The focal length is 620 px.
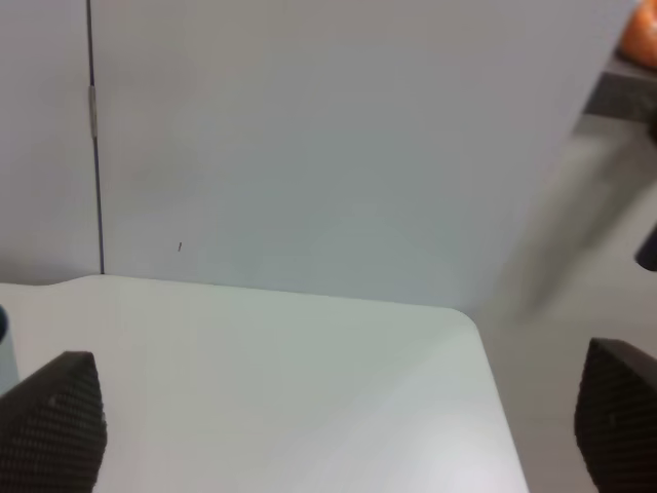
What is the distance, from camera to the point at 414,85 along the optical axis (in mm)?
492

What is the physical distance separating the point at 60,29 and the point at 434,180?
31.8 centimetres

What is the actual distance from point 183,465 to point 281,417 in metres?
0.09

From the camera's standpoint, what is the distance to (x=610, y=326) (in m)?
0.79

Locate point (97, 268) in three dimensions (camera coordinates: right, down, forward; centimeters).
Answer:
(-22.4, 2.0, 60.5)

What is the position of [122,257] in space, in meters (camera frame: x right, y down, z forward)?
(-0.198, 0.010, 0.597)

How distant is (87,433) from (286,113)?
422 millimetres

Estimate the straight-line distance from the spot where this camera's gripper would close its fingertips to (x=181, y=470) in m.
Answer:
0.39

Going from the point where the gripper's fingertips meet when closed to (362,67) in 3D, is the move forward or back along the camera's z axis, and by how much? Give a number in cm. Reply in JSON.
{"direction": "forward", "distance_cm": 36.0}

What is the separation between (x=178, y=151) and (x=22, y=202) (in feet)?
0.49

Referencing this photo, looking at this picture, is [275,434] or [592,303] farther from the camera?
[592,303]

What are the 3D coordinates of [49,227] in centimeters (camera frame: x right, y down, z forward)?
(-25.4, -1.8, 57.0)

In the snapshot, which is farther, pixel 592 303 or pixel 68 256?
pixel 592 303

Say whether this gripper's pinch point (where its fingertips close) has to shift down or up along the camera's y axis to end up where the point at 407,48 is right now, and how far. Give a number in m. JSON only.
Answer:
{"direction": "up", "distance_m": 0.179}

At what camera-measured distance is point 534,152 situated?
537 millimetres

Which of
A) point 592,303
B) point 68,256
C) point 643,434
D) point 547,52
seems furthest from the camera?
point 592,303

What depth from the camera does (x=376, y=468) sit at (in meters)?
0.51

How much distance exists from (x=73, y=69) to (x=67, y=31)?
0.03m

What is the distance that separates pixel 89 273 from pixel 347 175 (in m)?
0.27

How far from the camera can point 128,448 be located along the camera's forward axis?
0.12 metres

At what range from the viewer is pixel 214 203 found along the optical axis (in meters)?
0.56

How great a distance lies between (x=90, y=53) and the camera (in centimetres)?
46.7

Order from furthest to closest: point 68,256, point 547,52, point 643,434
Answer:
point 68,256, point 547,52, point 643,434

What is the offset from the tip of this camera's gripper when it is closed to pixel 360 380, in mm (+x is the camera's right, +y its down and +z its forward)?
(25, 92, 452)

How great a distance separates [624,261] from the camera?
2.364 ft

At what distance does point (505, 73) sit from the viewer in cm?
48.8

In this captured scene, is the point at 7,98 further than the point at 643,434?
Yes
